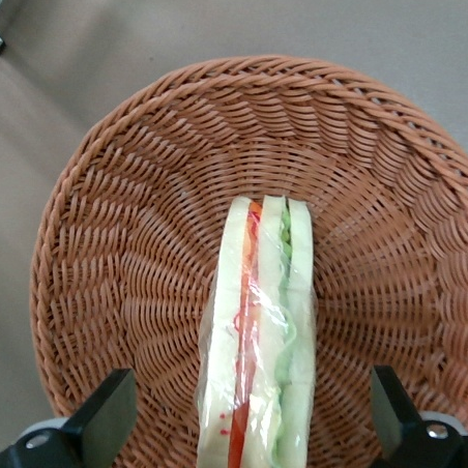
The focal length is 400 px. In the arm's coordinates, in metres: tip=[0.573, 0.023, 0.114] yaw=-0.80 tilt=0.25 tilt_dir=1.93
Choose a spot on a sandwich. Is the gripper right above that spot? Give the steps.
Sandwich: pixel (261, 332)
Where the gripper would land: (264, 336)
Error right in the image ≈ -0.002 m
Error up in the image ≈ 0.001 m
Image right, in the arm's axes = (cos(yaw), sin(yaw)) = (cos(-0.80), sin(-0.80)) = (0.697, -0.717)
Image up, in the arm's axes = (-sin(yaw), cos(yaw)) = (0.717, 0.697)
Move = error right × image right + error up × image up = -0.002 × (0.697, -0.717) + 0.001 × (0.717, 0.697) = (-0.001, 0.002) m
Target = tip + move = (0.573, 0.023) + (-0.001, 0.002) = (0.572, 0.025) m
Distance to move = √((-0.001)² + 0.002²) = 0.002 m
Lined up (within 0.02 m)? 0.002 < 0.02, so yes
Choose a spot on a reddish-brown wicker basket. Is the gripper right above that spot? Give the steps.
Reddish-brown wicker basket: pixel (412, 231)
Where the gripper would land: (264, 336)
Error right in the image ≈ 0.072 m
Error up in the image ≈ 0.042 m
Image right, in the arm's axes = (cos(yaw), sin(yaw)) = (cos(-0.80), sin(-0.80)) = (0.697, -0.717)
Image up, in the arm's axes = (-sin(yaw), cos(yaw)) = (0.717, 0.697)
Move = error right × image right + error up × image up = 0.072 × (0.697, -0.717) + 0.042 × (0.717, 0.697) = (0.080, -0.022) m
Target = tip + move = (0.573, 0.023) + (0.080, -0.022) = (0.653, 0.001) m
Distance to move = √(0.080² + (-0.022)²) = 0.083 m
Lined up (within 0.02 m)? 0.083 ≥ 0.02, so no
